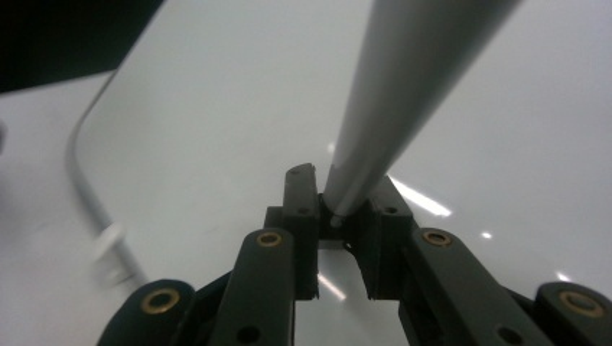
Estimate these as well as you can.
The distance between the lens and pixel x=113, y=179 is eight inches.
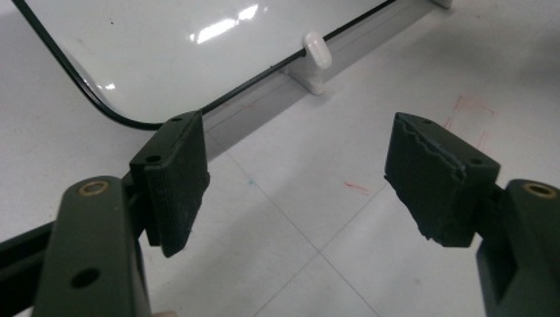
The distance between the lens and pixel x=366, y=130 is seven inches.
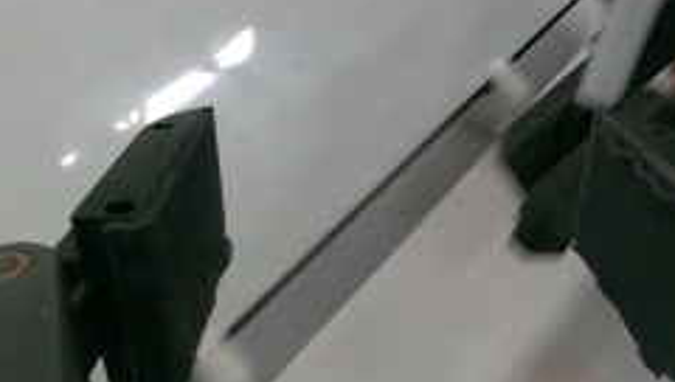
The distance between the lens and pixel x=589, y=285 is nine inches.
